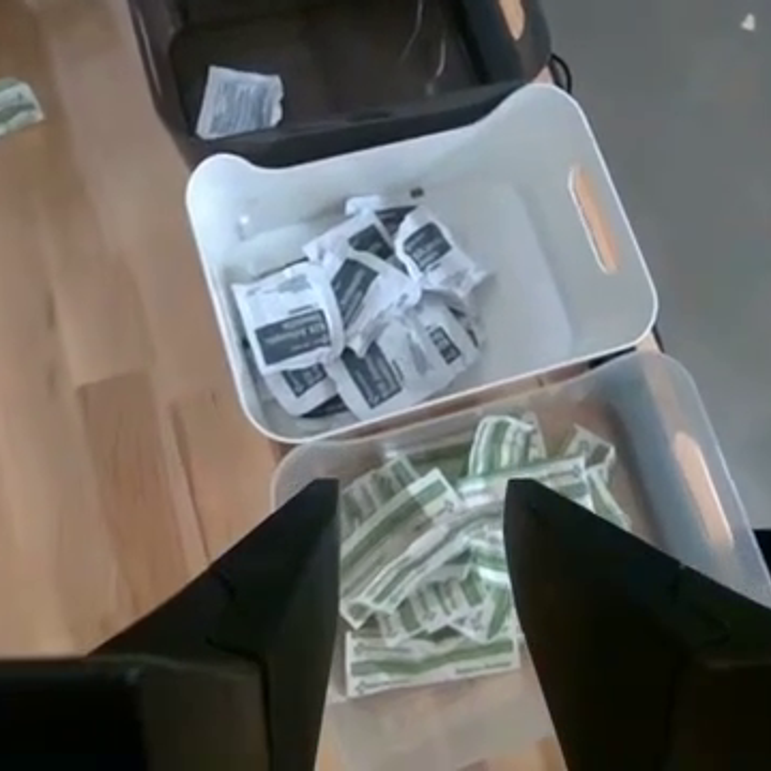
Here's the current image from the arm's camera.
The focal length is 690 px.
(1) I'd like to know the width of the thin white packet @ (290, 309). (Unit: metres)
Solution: About 0.047 m.
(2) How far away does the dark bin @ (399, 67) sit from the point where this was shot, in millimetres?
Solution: 421 mm or so.
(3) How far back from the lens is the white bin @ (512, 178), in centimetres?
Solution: I'd say 39.4 cm.
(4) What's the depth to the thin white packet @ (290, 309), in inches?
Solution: Looks like 13.8 in.
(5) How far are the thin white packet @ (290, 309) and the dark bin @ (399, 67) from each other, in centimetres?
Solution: roughly 18.0 cm
